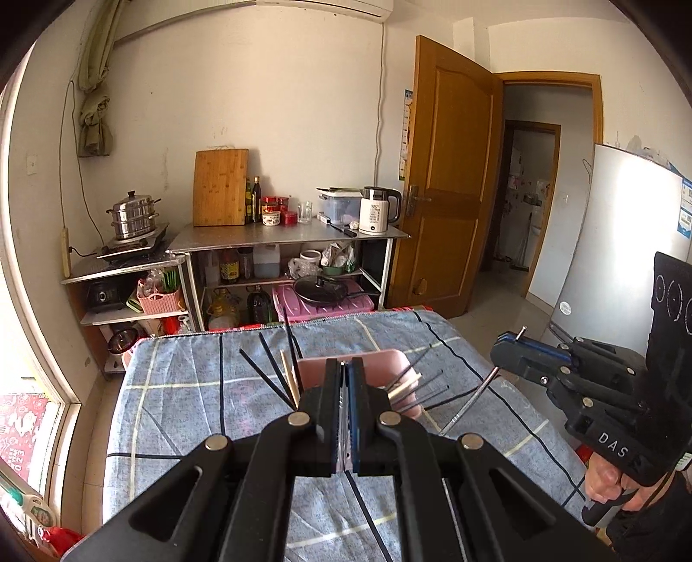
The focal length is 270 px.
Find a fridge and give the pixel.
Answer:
[623, 241]

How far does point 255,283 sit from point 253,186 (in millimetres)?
563

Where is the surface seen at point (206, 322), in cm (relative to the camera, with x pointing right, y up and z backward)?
(-74.1, -13.9, -132.5)

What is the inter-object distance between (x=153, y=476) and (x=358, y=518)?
0.294 meters

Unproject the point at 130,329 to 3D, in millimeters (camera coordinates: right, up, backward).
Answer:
(-1190, -181, -1140)

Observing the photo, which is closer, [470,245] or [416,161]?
[416,161]

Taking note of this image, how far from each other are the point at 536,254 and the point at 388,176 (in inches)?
76.93

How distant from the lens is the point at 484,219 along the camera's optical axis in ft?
5.497

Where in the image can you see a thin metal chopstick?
(343, 415)

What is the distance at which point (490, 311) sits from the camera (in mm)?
2204

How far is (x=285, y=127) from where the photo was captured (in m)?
1.281

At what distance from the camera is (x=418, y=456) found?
0.062 meters

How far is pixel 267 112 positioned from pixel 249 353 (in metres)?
1.373

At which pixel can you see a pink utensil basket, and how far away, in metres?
(381,368), 0.356 metres

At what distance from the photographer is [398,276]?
63.89 inches

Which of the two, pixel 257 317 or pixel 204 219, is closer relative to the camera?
pixel 204 219

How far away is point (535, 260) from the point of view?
2.336 meters

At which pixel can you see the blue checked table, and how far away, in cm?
(181, 389), 40.4 cm

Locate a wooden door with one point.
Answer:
(445,172)

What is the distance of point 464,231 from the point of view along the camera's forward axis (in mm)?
1653

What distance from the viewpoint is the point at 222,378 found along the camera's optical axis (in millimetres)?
448

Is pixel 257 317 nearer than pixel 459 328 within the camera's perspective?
Yes
